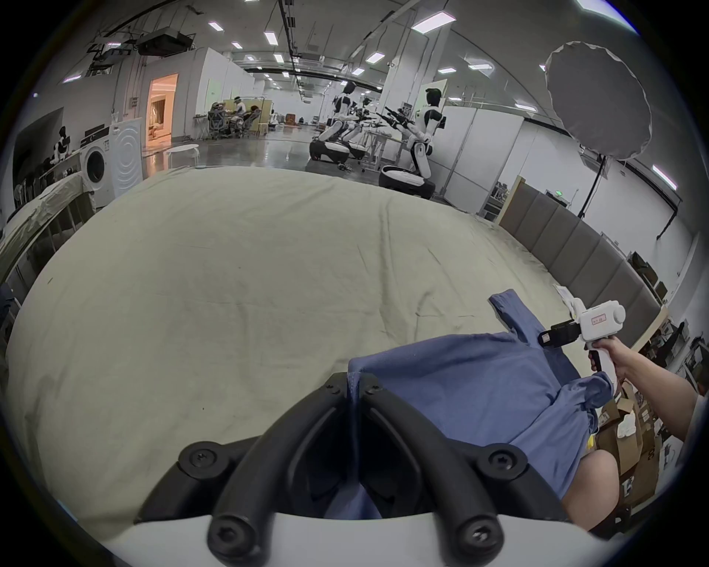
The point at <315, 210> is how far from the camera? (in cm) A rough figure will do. The point at <315, 210> sits about 51 cm away.
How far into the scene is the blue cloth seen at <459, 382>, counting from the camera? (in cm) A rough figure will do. Its depth is about 20 cm.
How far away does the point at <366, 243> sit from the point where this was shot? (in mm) Looks like 445 mm.
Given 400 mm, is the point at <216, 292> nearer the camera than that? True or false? true
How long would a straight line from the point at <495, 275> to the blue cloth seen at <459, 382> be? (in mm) Close to 462 mm.
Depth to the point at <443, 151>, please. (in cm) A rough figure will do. Roughly 316 cm.
